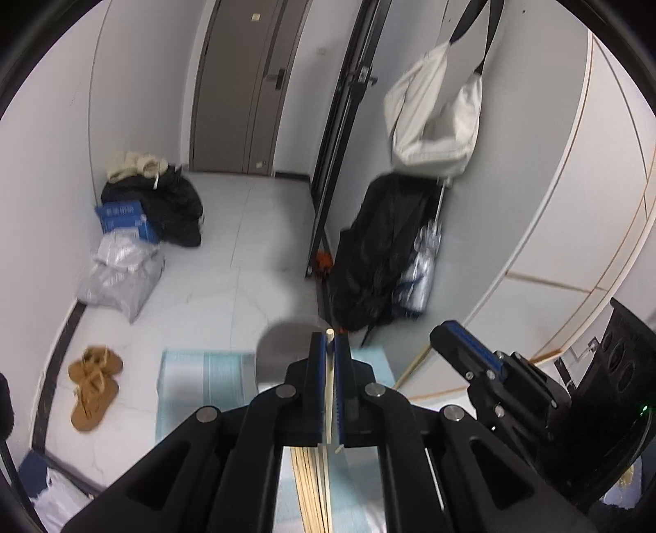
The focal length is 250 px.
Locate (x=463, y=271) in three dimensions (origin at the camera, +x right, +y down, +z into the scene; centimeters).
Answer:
(27.7, -1.7, 46.2)

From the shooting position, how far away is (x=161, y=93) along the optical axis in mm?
1122

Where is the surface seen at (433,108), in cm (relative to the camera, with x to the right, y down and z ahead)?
(20.8, -33.7, 38.3)

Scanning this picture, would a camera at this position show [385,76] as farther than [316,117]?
No

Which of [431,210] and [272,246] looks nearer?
[431,210]

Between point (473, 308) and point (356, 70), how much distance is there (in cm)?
85.6

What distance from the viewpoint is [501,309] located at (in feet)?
1.488

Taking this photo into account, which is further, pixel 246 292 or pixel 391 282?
pixel 246 292

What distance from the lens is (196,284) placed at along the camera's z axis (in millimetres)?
1089

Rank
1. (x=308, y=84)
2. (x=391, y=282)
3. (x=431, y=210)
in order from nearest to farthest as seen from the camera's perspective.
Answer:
(x=431, y=210), (x=391, y=282), (x=308, y=84)

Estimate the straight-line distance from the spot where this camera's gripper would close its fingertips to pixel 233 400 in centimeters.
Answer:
33.3

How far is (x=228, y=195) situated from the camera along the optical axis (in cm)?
184.5

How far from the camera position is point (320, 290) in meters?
1.260

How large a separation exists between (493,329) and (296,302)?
85.7 centimetres

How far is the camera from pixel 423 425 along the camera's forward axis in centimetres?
6.5

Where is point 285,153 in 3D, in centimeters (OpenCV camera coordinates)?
(-40.8, -122.2, 222.1)

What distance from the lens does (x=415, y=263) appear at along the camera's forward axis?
517 mm

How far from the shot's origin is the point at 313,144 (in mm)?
2199

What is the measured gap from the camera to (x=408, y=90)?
0.362 meters

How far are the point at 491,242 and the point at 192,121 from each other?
8.191 feet

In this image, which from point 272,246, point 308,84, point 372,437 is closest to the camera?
point 372,437

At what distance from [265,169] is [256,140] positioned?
0.319 meters

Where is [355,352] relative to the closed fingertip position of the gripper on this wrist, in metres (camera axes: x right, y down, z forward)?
(0.057, 0.116, 0.374)

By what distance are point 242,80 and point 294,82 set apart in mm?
477

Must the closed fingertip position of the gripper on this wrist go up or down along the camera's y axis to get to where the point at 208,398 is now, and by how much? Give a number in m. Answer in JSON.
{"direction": "down", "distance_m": 0.166}

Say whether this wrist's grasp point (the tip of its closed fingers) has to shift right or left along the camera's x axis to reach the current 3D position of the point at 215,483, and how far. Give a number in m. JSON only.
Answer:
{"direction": "left", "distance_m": 0.030}

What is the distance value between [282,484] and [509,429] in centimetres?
34.4
